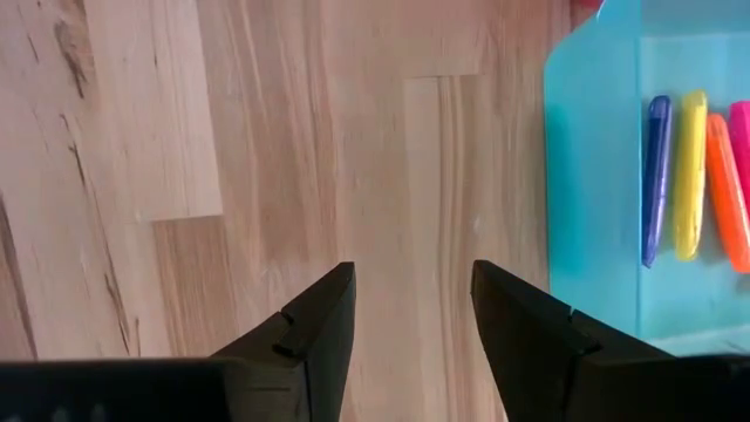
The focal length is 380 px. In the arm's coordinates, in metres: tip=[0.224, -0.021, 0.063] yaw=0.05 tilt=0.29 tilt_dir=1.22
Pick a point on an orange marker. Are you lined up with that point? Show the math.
Orange marker: at (728, 198)
Spot straight below the gripper: (386, 232)
Error right in the picture ≈ 0.181 m
Error up in the picture ≈ 0.016 m
Picture right, in the arm's axes = (cos(yaw), sin(yaw)) = (cos(0.05), sin(0.05)) = (0.999, 0.050)
Picture up, in the arm's axes = (-sin(yaw), cos(yaw)) = (-0.050, 0.999)
Move = error right * picture right + error up * picture up = 0.181 * (0.999, 0.050) + 0.016 * (-0.050, 0.999) = (0.180, 0.025) m
Goal = tip + move = (0.224, -0.021) + (0.180, 0.025) = (0.404, 0.004) m
Length of the move = sqrt(0.180^2 + 0.025^2) = 0.182 m
Lined up (within 0.02 m)? 0.182 >= 0.02, so no
